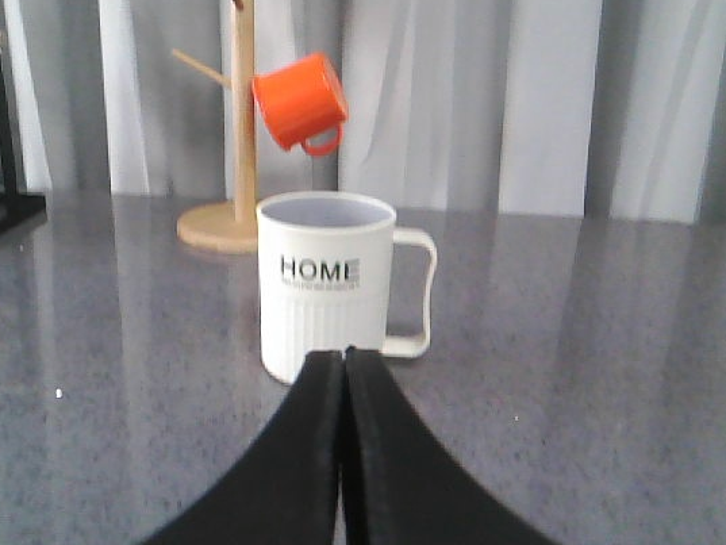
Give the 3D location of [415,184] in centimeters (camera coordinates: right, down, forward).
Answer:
(6.0, -10.0, 75.4)

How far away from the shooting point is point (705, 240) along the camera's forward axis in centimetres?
70.4

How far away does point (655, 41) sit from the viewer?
68.5cm

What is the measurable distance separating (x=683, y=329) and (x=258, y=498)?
1.600 feet

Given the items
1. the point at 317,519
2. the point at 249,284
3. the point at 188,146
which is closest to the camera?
the point at 317,519

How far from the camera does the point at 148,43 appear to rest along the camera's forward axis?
0.72m

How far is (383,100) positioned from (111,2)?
0.31m

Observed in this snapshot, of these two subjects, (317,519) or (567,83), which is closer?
(317,519)

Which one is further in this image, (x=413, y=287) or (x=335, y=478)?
(x=413, y=287)

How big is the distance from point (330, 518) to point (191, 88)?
30.02 inches

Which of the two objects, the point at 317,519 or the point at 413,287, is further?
the point at 413,287

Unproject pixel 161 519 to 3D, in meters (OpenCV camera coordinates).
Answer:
(-0.087, 0.106, 0.292)

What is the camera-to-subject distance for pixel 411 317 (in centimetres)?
49.2

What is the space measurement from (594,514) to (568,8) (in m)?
0.52

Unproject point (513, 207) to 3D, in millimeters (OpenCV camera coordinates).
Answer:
(171, -74, 765)

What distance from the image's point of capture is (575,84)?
2.257ft

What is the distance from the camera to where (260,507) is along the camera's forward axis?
69 mm

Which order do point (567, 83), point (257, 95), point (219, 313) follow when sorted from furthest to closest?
1. point (567, 83)
2. point (257, 95)
3. point (219, 313)

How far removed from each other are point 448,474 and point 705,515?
28.7 cm

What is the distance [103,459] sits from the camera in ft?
1.07

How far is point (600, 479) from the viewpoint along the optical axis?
331 millimetres

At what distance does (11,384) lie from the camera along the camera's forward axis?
1.247ft

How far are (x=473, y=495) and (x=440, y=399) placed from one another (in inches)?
12.60
